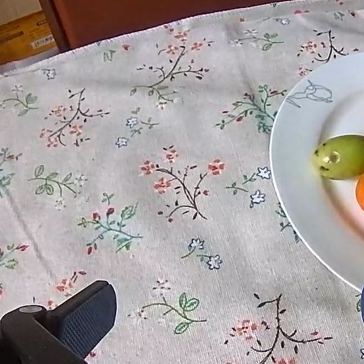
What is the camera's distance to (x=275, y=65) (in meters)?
0.31

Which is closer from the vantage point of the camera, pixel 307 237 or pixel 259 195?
pixel 307 237

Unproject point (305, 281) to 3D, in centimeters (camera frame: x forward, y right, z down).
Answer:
(21.5, 6.5, 5.4)

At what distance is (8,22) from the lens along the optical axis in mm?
457

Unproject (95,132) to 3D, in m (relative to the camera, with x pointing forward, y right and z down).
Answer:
(0.303, -0.063, -0.036)

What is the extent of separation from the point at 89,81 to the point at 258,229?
18.6cm

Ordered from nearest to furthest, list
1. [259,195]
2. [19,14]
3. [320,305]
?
[320,305], [259,195], [19,14]

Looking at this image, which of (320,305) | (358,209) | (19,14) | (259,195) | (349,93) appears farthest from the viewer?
(19,14)

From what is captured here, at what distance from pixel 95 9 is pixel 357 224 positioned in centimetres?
26.0

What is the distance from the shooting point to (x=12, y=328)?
0.09 m

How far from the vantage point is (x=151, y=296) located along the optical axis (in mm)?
226

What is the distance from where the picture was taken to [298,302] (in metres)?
0.21

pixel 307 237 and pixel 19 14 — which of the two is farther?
pixel 19 14

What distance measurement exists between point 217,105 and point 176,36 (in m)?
0.08

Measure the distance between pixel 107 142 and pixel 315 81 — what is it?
152mm

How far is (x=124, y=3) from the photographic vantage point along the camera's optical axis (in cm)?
32.3

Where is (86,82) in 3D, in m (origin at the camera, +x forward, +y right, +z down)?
(0.329, -0.079, -0.080)

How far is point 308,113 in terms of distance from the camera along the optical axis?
26.4 cm

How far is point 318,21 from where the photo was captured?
0.32 metres

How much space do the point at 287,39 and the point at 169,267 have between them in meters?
0.20

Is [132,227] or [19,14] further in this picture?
[19,14]

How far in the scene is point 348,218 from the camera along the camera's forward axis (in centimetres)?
22.2

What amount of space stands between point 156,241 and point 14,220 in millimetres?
103
